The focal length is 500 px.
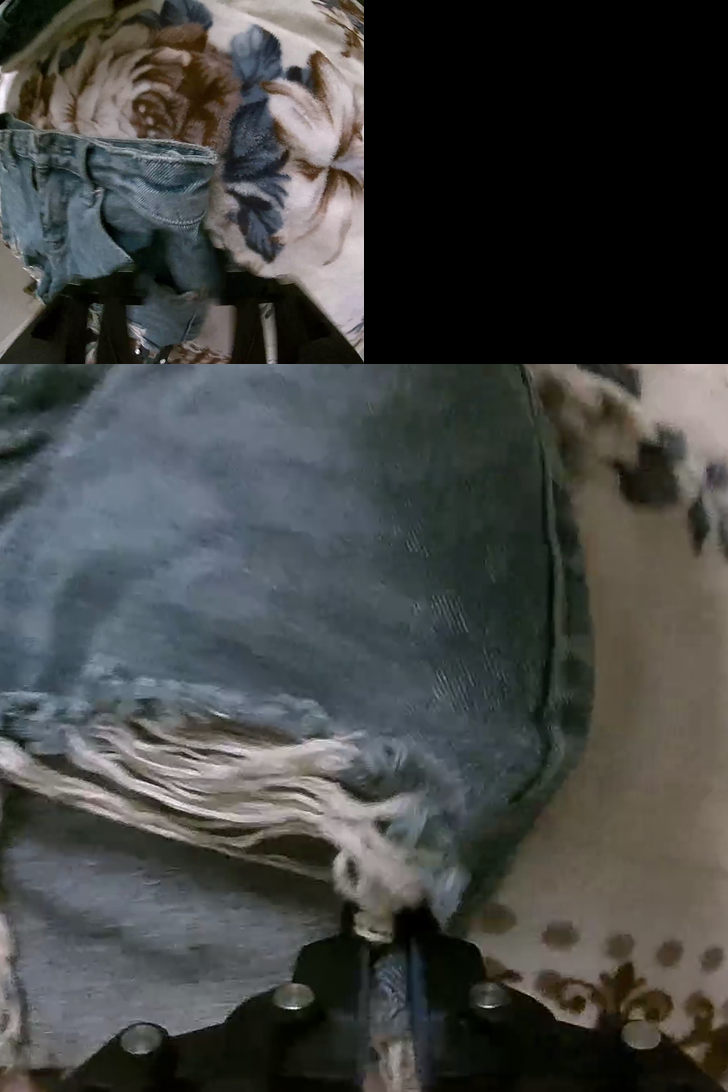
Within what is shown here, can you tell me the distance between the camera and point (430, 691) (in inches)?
4.91

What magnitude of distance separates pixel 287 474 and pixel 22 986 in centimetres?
20.0

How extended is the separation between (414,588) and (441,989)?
0.321 ft

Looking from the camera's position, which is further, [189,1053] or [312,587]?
[312,587]

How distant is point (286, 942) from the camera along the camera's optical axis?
125 mm

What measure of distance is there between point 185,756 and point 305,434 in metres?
0.104

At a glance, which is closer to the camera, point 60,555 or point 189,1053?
point 189,1053

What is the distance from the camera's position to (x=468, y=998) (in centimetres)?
7.4

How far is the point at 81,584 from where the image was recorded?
0.141 m

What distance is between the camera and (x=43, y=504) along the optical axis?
5.94 inches

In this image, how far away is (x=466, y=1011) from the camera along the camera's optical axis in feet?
0.232

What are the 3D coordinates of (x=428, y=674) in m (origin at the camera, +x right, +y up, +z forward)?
(0.017, 0.014, 0.126)

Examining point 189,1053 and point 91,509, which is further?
point 91,509

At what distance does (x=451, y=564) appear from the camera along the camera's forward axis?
12.9 cm

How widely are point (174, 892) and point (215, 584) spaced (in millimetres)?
89

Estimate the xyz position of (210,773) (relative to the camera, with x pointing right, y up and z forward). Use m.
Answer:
(-0.039, -0.011, 0.121)

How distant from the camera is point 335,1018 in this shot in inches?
2.86

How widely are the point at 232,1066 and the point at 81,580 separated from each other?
149mm

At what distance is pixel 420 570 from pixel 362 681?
0.115ft

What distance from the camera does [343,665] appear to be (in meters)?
0.128

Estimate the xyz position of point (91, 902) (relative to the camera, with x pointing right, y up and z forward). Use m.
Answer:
(-0.086, -0.053, 0.131)
